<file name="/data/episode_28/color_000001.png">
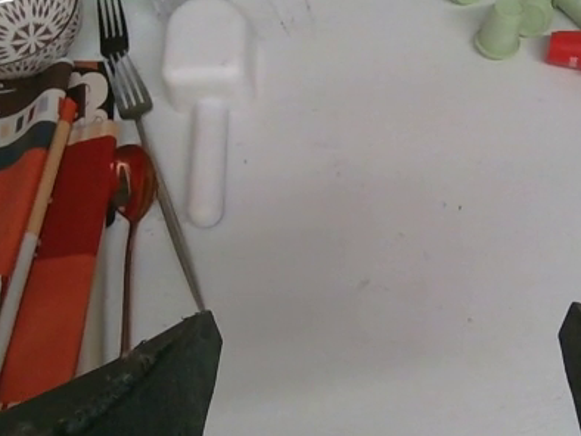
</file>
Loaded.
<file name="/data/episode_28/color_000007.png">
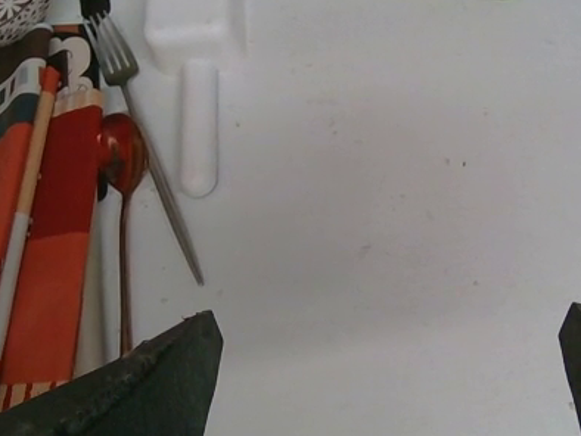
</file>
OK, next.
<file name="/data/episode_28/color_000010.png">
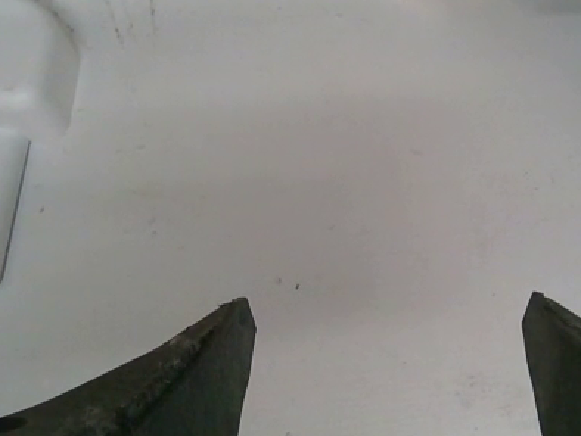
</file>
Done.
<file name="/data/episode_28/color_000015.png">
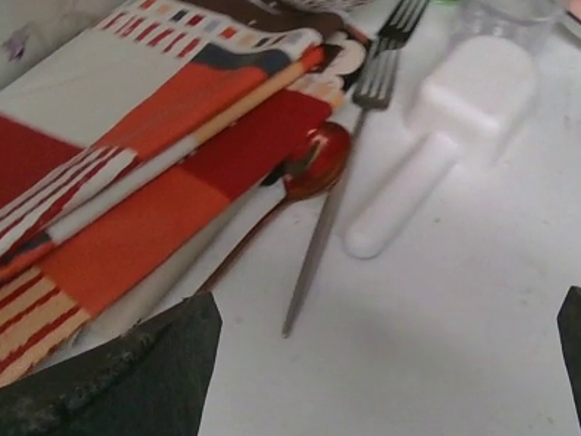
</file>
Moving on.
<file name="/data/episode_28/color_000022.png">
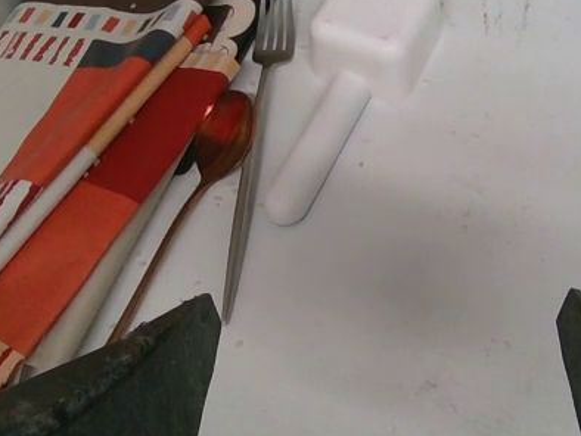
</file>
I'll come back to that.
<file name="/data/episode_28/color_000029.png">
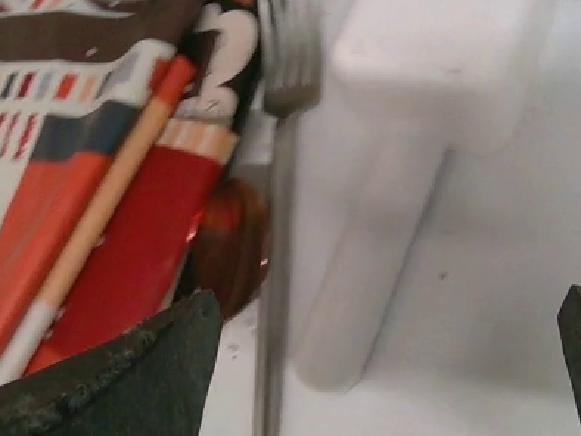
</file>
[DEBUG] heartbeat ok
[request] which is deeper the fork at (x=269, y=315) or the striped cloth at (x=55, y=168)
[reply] the striped cloth
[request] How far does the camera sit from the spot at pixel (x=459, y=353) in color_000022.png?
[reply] 27.8 cm
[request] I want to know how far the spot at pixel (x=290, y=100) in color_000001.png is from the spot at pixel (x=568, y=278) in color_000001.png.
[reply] 24.7 cm
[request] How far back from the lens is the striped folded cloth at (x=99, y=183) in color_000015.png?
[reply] 31.0 cm
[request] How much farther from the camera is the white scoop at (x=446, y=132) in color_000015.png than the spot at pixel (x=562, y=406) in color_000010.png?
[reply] 25.0 cm
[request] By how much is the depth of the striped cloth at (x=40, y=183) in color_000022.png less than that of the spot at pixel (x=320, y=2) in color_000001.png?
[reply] 18.3 cm
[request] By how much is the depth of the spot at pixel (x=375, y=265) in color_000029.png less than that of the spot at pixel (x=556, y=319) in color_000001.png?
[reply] 16.3 cm
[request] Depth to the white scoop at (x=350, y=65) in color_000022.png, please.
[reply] 33.9 cm
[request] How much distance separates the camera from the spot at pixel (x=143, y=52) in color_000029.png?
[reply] 23.9 cm
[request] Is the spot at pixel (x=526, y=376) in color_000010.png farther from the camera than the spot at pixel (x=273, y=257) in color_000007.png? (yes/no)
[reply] no
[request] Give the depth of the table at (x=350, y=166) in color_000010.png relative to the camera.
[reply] 36.9 cm
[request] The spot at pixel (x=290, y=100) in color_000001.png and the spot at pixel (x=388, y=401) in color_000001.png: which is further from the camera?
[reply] the spot at pixel (x=290, y=100) in color_000001.png
